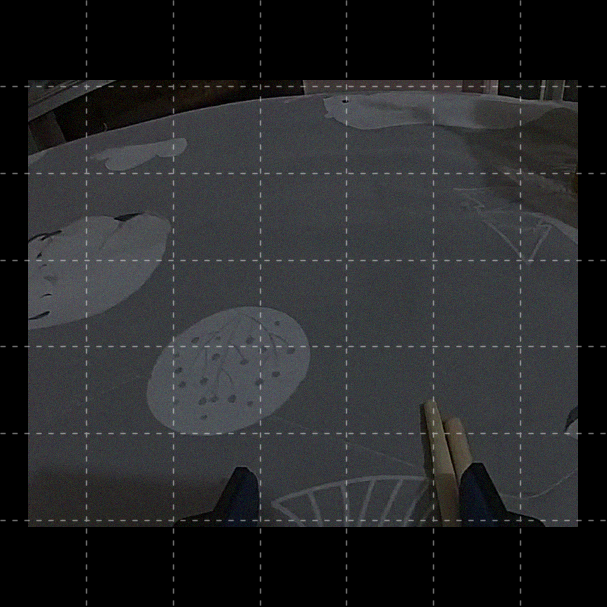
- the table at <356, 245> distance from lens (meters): 0.207
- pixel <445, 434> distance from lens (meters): 0.134
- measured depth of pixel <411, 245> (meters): 0.203
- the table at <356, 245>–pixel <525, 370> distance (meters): 0.094
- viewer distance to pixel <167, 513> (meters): 0.127
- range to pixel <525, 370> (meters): 0.148
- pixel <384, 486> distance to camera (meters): 0.125
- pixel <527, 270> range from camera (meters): 0.184
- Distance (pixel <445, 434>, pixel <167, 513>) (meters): 0.090
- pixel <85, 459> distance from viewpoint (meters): 0.144
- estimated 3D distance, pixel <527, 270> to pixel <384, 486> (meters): 0.116
